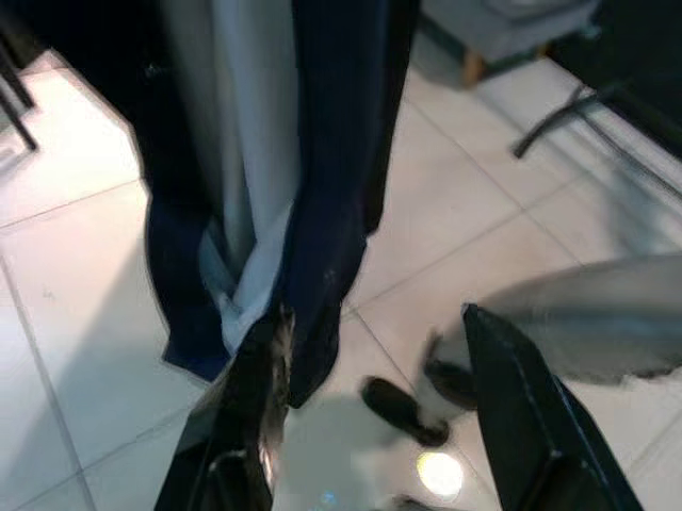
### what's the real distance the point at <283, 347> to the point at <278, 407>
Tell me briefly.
Looks like 0.013 metres.

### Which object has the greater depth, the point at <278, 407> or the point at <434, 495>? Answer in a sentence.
It would be the point at <434, 495>.

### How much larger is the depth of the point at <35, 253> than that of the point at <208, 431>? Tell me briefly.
Estimated 0.773 metres.

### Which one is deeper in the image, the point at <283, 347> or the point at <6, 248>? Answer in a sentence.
It's the point at <6, 248>.

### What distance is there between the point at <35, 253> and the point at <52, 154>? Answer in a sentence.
I get 0.246 metres.

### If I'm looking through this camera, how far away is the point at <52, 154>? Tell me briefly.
Roughly 0.947 metres from the viewpoint.

